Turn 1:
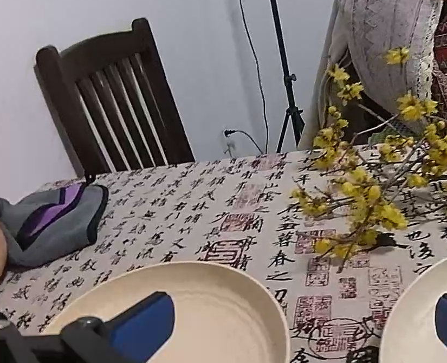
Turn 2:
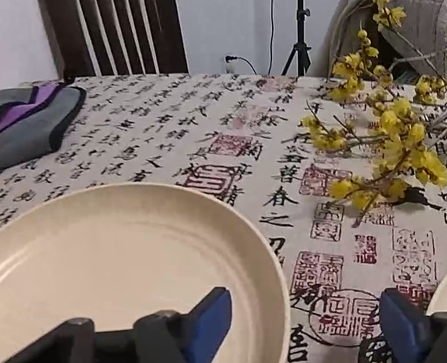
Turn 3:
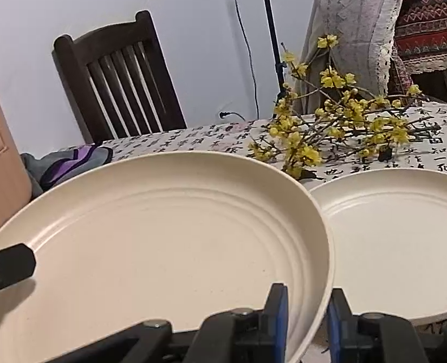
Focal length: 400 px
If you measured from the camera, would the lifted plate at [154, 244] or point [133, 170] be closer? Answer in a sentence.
The lifted plate at [154, 244] is nearer the lens.

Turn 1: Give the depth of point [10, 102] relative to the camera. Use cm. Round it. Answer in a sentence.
Point [10, 102] sits about 66 cm away.

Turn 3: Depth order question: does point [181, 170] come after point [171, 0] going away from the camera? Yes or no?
No

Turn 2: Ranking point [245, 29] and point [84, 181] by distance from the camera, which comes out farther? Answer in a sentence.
It would be point [245, 29].

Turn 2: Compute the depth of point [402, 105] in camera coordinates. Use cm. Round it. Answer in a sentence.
Point [402, 105] sits about 22 cm away.

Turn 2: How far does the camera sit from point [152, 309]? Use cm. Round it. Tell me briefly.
Roughly 20 cm from the viewpoint.

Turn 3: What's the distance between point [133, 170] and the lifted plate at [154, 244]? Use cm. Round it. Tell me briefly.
Close to 5 cm.

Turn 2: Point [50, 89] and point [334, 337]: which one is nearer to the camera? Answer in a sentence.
It looks like point [334, 337] is nearer.

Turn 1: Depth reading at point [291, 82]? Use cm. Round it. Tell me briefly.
Maybe 163 cm.

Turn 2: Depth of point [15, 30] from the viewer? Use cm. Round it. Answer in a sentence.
The depth is 59 cm.

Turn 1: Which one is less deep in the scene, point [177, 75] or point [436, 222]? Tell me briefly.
Point [436, 222], I think.

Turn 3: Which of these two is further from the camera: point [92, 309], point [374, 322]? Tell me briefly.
Probably point [92, 309].

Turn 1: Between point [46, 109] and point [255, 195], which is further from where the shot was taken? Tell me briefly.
Point [46, 109], I'd say.

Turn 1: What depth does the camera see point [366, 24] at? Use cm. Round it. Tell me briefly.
Around 84 cm.

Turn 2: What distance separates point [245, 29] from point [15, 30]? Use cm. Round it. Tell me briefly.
Best guess: 118 cm.

